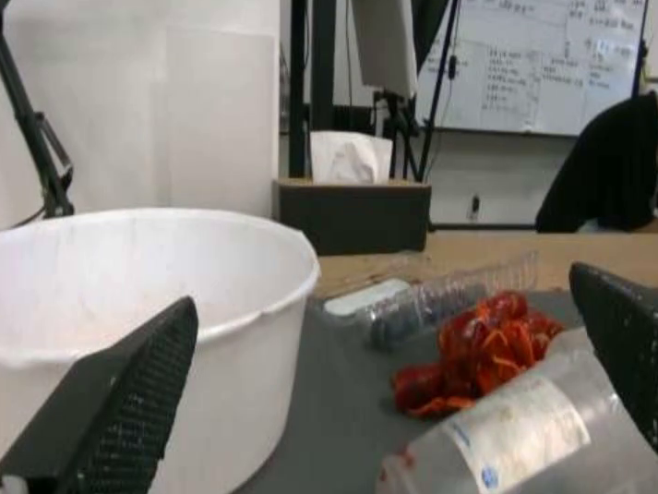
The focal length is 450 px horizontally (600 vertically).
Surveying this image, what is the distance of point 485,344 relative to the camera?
30.8cm

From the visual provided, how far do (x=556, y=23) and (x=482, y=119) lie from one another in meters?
0.58

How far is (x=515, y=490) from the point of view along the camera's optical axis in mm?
180

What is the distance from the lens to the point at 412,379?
32.7cm

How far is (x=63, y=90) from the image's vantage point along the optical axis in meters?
0.64

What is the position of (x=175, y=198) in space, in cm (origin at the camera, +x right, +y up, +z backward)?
(-22.4, 5.3, -66.4)

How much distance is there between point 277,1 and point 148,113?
225 millimetres

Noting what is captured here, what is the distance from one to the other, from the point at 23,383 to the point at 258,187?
503 mm

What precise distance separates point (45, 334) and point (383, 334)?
0.27 m

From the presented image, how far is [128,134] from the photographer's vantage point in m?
0.66

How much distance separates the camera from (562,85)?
259.7 cm

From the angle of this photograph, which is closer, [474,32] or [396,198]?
[396,198]

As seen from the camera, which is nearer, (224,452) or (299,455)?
(224,452)

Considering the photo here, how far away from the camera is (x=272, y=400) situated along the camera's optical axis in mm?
266

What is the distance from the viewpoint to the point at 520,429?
0.20 m

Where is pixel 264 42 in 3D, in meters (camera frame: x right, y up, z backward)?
(-0.090, 0.213, -0.631)

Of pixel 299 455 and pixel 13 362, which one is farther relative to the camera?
pixel 299 455
